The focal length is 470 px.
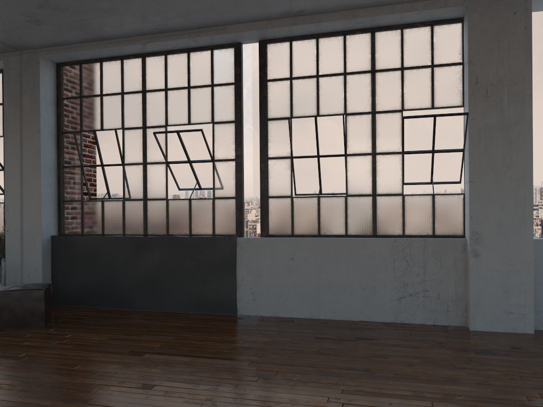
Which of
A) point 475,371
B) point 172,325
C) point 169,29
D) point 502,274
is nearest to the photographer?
point 475,371

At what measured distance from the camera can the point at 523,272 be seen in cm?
445

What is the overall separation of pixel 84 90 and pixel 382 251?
428 cm

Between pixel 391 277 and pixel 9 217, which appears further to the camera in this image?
pixel 9 217

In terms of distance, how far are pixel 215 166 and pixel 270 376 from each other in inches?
116

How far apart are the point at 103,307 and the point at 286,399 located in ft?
12.0

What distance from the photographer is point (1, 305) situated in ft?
15.6

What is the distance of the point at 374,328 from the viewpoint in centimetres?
471

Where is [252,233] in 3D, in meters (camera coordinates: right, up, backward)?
(-1.36, -1.25, -33.89)

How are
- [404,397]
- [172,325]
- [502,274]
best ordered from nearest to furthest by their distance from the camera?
[404,397]
[502,274]
[172,325]

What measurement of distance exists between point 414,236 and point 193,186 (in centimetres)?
279

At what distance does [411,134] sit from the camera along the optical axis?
16.0ft

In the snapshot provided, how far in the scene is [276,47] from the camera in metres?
5.42

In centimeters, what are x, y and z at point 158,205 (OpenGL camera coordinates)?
(-140, 14, -583)

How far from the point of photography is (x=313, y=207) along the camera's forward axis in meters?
5.32

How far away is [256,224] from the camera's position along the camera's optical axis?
33822 mm

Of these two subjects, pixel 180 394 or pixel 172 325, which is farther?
pixel 172 325

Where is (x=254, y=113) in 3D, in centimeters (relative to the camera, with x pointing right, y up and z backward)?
(-120, 740, -3377)

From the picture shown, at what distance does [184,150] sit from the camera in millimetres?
5578

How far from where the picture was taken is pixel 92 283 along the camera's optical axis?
591 cm

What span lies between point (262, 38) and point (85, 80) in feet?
8.01

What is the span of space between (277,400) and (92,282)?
149 inches

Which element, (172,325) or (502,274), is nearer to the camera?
(502,274)
